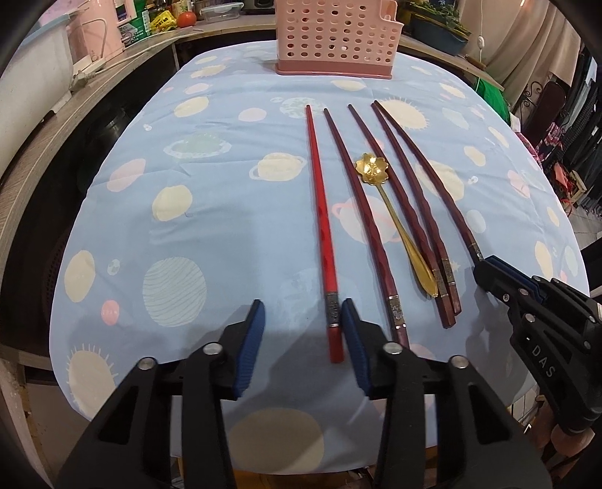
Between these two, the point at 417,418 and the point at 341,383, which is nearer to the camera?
the point at 417,418

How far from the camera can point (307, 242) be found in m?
0.15

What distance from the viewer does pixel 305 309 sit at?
12.7 centimetres

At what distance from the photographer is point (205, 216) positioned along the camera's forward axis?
0.500 ft

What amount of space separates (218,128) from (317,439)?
26.3 cm

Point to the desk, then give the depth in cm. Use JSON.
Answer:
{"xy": [226, 188], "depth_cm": 16.4}

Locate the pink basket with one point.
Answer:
[335,38]

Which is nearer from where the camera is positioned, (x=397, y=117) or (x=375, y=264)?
(x=375, y=264)

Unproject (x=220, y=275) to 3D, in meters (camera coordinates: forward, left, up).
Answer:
(0.134, 0.050, -0.019)

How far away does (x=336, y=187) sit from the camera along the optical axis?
0.17 m

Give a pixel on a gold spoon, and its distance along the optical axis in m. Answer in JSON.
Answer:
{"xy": [391, 211], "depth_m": 0.160}

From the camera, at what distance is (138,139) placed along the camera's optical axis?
198 millimetres

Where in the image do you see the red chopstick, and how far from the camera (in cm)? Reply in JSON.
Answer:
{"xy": [320, 211], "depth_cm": 15.6}

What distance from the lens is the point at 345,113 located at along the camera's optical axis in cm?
21.8

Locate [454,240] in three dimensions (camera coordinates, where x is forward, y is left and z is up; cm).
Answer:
(15.1, -11.8, 0.3)

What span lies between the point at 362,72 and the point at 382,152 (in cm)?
20.1

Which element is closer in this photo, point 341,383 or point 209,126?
point 341,383

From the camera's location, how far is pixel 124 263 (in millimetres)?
133

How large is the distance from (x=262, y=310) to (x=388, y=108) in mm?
261

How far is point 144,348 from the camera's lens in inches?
4.29

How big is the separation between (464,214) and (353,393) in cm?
16.6
